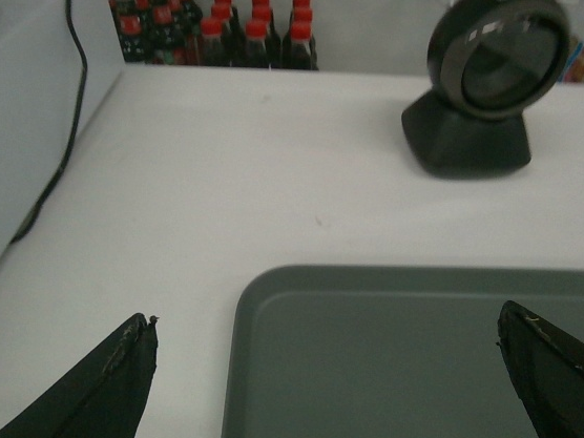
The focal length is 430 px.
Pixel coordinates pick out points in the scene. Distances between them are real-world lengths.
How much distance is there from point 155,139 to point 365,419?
28.6 centimetres

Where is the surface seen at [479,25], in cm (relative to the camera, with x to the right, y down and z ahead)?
(12.2, -12.6, 28.0)

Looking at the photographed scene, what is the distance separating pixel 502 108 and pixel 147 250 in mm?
278

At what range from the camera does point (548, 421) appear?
0.085 metres

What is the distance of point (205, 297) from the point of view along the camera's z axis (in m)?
0.259

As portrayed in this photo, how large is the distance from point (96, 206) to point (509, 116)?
12.52 inches

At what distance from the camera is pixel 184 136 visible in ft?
1.248

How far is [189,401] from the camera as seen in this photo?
21.4cm

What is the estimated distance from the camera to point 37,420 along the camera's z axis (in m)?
0.066

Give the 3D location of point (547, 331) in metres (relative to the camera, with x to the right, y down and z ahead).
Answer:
(0.052, 0.023, 0.087)

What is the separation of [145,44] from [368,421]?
729mm

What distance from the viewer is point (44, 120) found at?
302 millimetres

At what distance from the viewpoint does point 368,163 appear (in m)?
0.361

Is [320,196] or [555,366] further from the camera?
[320,196]

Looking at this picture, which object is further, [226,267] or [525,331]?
[226,267]

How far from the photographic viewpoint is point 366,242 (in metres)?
0.297

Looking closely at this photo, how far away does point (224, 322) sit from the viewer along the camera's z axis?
0.811ft

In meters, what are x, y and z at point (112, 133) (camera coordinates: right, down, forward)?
(-0.161, -0.076, 0.379)

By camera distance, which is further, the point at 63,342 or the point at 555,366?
the point at 63,342

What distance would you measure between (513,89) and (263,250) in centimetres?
22.1

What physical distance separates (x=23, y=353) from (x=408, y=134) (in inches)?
12.46

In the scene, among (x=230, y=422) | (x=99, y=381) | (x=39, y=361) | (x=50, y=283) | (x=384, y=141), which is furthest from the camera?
(x=384, y=141)

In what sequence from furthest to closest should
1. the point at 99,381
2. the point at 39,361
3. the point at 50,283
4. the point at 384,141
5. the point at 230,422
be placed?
the point at 384,141 → the point at 50,283 → the point at 39,361 → the point at 230,422 → the point at 99,381
